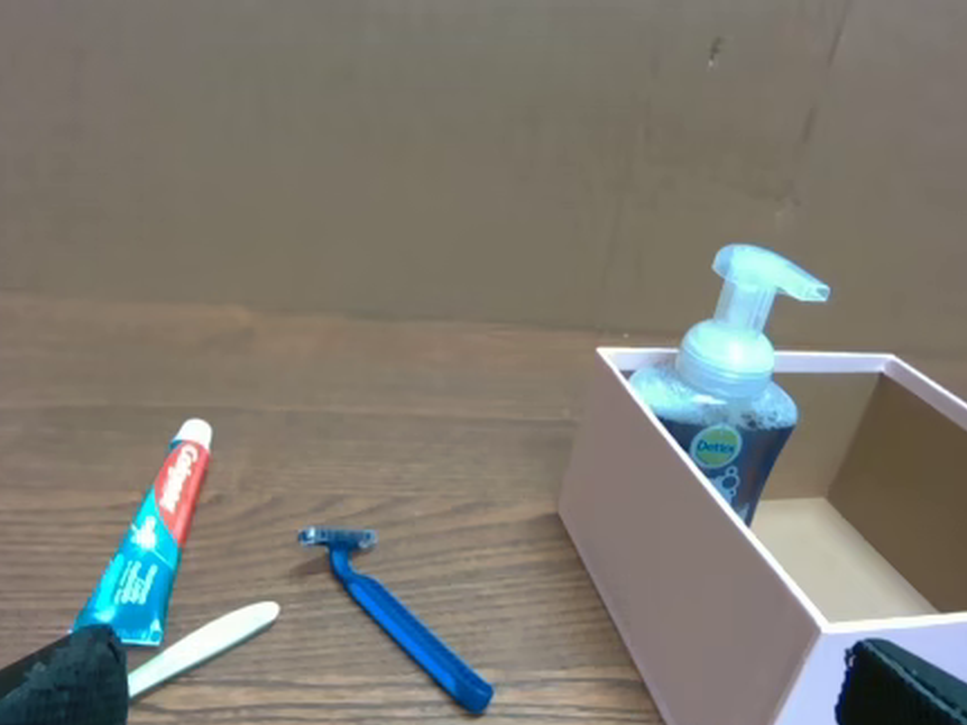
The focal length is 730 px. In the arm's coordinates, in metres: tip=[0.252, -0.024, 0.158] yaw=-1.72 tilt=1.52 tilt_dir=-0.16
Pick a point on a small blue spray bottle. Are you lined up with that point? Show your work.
Small blue spray bottle: at (714, 396)
Spot straight below the gripper: below the image
Error right in the image ≈ 0.112 m
Error up in the image ≈ 0.220 m
Image right, in the arm's axes = (cos(yaw), sin(yaw)) = (cos(-1.72), sin(-1.72)) = (-0.149, -0.989)
Image up, in the arm's axes = (-sin(yaw), cos(yaw)) = (0.989, -0.149)
Move = error right × image right + error up × image up = 0.112 × (-0.149, -0.989) + 0.220 × (0.989, -0.149) = (0.201, -0.144) m
New position = tip + move = (0.252, -0.024) + (0.201, -0.144) = (0.453, -0.168) m
Length of the move = √(0.201² + (-0.144)²) = 0.247 m
Lined up (within 0.02 m)? 0.247 ≥ 0.02, so no
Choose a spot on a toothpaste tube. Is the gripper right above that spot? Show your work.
Toothpaste tube: at (124, 604)
Spot straight below the gripper: below the image
Error right in the image ≈ -0.125 m
Error up in the image ≈ 0.151 m
Image right, in the arm's axes = (cos(yaw), sin(yaw)) = (cos(-1.72), sin(-1.72)) = (-0.149, -0.989)
Image up, in the arm's axes = (-sin(yaw), cos(yaw)) = (0.989, -0.149)
Move = error right × image right + error up × image up = -0.125 × (-0.149, -0.989) + 0.151 × (0.989, -0.149) = (0.168, 0.101) m
New position = tip + move = (0.252, -0.024) + (0.168, 0.101) = (0.420, 0.077) m
Length of the move = √(0.168² + 0.101²) = 0.196 m
Lined up (within 0.02 m)? 0.196 ≥ 0.02, so no
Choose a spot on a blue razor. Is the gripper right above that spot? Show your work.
Blue razor: at (344, 539)
Spot straight below the gripper: below the image
Error right in the image ≈ -0.046 m
Error up in the image ≈ 0.210 m
Image right, in the arm's axes = (cos(yaw), sin(yaw)) = (cos(-1.72), sin(-1.72)) = (-0.149, -0.989)
Image up, in the arm's axes = (-sin(yaw), cos(yaw)) = (0.989, -0.149)
Move = error right × image right + error up × image up = -0.046 × (-0.149, -0.989) + 0.210 × (0.989, -0.149) = (0.215, 0.014) m
New position = tip + move = (0.252, -0.024) + (0.215, 0.014) = (0.467, -0.010) m
Length of the move = √(0.215² + 0.014²) = 0.215 m
Lined up (within 0.02 m)? 0.215 ≥ 0.02, so no
